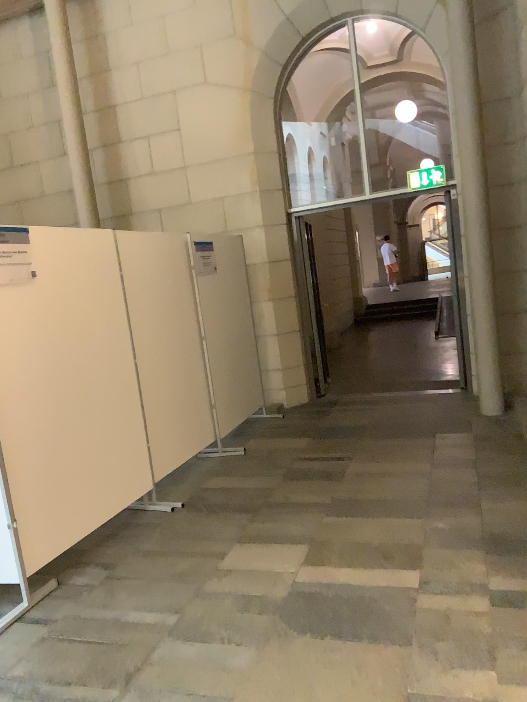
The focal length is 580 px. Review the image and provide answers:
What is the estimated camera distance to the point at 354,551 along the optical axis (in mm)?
3088

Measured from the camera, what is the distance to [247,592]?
2816mm

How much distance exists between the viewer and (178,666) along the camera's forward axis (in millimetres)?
2332

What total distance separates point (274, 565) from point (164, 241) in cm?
257

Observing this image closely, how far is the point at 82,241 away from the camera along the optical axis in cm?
357

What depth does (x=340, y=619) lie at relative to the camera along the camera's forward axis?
2506 millimetres

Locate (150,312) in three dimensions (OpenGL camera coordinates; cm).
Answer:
(-82, 26, -424)

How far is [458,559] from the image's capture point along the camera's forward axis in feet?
9.46

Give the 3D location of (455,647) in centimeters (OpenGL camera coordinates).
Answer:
(73, -115, -224)

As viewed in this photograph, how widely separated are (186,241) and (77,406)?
6.15 ft

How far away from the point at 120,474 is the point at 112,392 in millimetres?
540

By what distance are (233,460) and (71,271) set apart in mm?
2164

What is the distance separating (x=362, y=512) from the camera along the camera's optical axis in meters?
3.55

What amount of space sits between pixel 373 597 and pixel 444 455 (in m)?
1.95

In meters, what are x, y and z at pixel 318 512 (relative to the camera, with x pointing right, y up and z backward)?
(0.33, -1.02, -3.63)

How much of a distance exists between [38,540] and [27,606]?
0.32 m

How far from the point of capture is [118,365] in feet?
12.5

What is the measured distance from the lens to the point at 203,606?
9.01ft
